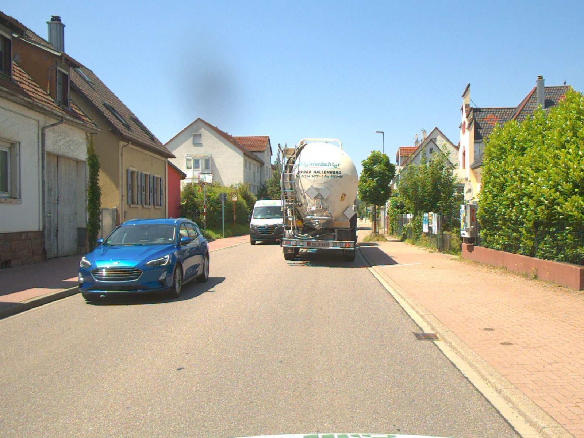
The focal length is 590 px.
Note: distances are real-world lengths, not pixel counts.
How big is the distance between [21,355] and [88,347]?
718mm

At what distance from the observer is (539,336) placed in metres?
7.32

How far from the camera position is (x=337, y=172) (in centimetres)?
1804

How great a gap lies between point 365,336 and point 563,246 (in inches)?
274

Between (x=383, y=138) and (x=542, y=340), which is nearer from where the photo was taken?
(x=542, y=340)

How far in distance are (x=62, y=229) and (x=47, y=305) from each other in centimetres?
1085

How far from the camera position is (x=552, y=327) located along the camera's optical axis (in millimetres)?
7851

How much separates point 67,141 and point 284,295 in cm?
1240

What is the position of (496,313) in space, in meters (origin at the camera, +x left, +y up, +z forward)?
(-3.17, -1.40, 9.00)

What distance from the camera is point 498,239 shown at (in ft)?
54.5

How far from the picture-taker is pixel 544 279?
12965mm

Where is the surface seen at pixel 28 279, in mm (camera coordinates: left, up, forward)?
(6237, -1364, 14288)

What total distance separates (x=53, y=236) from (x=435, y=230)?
609 inches

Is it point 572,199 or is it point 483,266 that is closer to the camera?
point 572,199

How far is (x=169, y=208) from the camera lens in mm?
36781

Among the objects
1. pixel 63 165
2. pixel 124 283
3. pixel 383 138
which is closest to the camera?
pixel 124 283

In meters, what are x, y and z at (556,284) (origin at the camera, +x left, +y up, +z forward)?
(-5.55, -1.30, 12.15)

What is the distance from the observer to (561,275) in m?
12.1

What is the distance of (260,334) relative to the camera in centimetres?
787

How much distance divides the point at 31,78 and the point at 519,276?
651 inches

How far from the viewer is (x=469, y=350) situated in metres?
6.71

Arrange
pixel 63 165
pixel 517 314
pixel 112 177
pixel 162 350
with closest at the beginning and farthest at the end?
1. pixel 162 350
2. pixel 517 314
3. pixel 63 165
4. pixel 112 177

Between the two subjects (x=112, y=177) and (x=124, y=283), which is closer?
(x=124, y=283)
